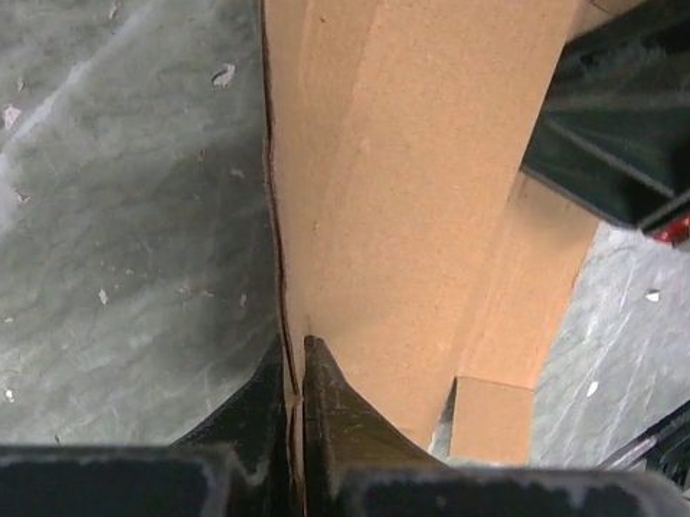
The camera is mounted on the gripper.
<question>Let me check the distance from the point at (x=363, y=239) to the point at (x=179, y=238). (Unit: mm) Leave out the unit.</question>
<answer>57</answer>
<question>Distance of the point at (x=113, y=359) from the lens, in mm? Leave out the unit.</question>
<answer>170</answer>
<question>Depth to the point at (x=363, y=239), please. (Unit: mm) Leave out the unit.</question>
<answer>167</answer>
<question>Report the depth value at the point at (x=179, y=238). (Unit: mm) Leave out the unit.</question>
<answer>172</answer>
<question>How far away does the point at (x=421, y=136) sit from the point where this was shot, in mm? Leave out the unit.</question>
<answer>164</answer>
